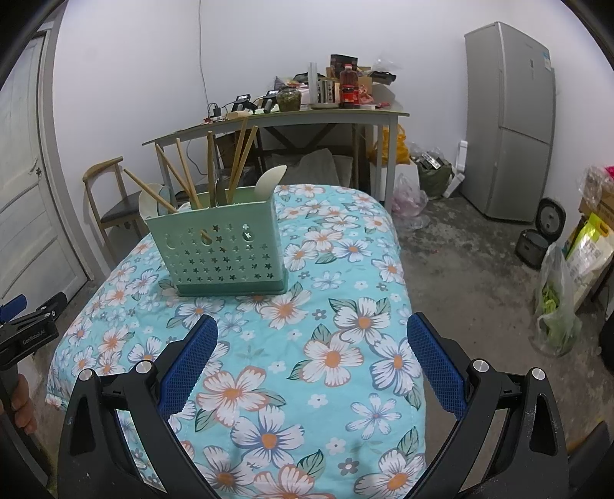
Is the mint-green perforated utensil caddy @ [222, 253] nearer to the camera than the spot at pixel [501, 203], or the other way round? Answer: mint-green perforated utensil caddy @ [222, 253]
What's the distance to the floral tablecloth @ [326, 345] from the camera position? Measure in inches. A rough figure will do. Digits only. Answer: 10
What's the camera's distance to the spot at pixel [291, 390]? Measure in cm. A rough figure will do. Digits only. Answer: 21
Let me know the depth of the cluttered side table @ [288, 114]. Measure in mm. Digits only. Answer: 751
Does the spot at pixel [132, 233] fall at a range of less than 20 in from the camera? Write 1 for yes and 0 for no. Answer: 0
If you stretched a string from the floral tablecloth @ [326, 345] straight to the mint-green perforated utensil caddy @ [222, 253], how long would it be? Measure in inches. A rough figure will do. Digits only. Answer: 7
